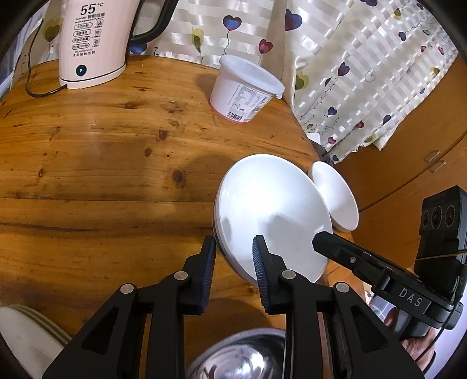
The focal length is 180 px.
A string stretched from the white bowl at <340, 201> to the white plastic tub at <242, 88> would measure 23.7 cm.
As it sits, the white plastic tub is 9.0 cm tall.
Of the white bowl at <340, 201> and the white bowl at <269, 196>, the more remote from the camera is the white bowl at <340, 201>.
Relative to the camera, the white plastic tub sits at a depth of 22.8 cm.
